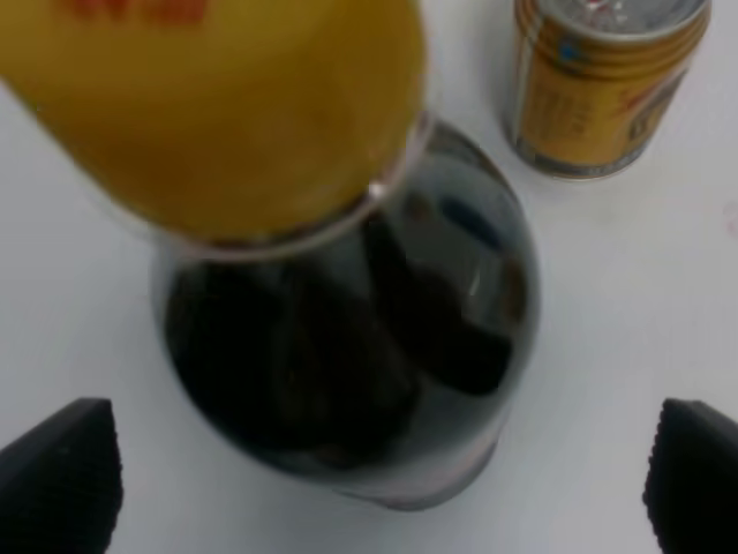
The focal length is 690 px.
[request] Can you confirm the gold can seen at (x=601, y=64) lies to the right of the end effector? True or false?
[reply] true
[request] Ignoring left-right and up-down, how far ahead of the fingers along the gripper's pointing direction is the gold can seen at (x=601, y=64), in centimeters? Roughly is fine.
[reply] 13 centimeters
